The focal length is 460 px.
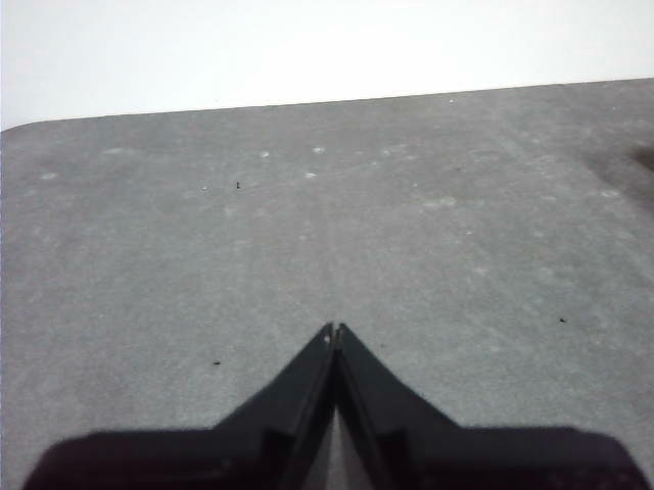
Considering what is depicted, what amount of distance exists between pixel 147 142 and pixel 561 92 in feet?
1.957

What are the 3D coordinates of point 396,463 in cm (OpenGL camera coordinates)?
(0.8, -2.9, -6.2)

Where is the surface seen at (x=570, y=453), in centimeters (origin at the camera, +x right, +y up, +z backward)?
(2.7, -2.4, -5.3)

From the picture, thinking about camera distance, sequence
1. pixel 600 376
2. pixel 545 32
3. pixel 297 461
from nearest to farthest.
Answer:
pixel 297 461 < pixel 600 376 < pixel 545 32

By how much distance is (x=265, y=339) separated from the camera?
0.942 ft

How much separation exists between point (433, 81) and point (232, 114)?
306mm

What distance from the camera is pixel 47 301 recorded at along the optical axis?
32.4 centimetres

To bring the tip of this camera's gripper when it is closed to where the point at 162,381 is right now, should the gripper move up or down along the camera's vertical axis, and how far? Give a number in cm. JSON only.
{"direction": "down", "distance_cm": 5.0}

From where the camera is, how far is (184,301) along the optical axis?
31.9cm

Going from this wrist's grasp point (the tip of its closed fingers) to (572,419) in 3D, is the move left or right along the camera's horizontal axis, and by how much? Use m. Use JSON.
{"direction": "right", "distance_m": 0.121}

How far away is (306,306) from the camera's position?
313mm

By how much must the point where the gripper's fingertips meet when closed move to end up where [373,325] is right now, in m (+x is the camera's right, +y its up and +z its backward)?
(0.025, -0.024, -0.164)

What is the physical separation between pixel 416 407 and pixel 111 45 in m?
0.683

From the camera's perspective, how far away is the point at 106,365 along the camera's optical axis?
0.895 feet

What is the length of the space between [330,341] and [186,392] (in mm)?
169

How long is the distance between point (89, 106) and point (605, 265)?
66.2cm

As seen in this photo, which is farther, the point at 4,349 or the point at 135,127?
the point at 135,127

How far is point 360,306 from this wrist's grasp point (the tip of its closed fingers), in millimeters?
181

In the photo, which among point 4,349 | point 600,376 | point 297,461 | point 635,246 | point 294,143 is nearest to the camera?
point 297,461

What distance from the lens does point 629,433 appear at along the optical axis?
0.750 ft

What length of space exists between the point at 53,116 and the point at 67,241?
365 millimetres

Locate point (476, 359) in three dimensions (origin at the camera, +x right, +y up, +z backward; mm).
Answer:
(83, -67, -271)

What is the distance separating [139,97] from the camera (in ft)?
2.162

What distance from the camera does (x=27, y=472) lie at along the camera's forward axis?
218mm

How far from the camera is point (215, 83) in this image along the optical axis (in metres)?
0.663

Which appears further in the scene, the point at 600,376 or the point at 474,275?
the point at 474,275
